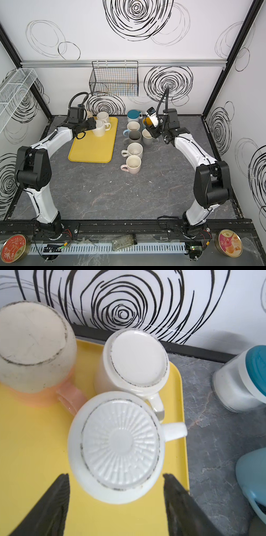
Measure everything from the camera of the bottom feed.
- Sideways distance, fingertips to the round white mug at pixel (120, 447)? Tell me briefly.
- Maybe 0.005 m right.
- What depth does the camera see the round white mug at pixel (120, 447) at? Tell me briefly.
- Maybe 0.155 m.
